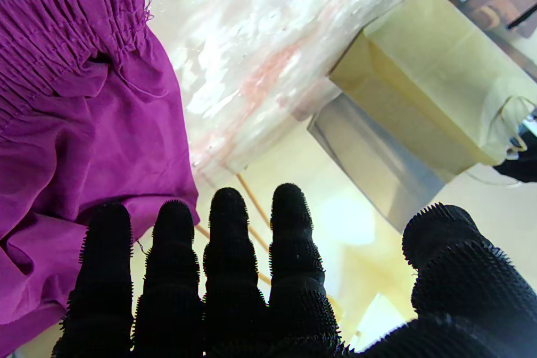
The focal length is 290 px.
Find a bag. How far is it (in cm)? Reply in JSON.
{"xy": [424, 71], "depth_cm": 42.7}
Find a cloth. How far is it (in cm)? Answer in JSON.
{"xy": [43, 133], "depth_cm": 11.7}
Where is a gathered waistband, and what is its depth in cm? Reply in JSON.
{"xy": [0, 31], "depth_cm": 8.2}
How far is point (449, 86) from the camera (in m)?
0.42
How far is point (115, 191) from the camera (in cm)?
25.2
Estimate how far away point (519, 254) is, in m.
0.83
